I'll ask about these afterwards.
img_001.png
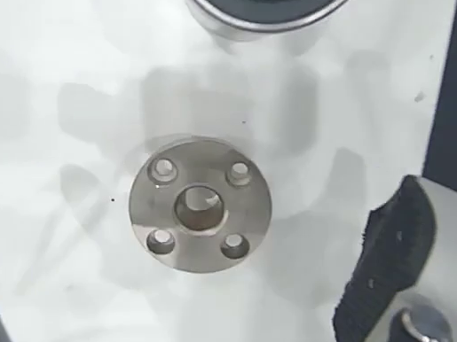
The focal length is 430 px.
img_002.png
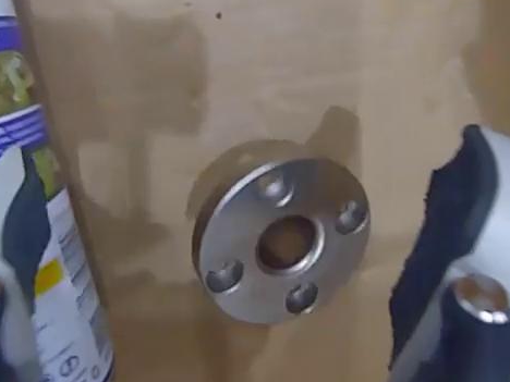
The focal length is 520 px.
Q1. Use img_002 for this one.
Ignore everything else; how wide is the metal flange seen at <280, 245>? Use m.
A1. 0.056

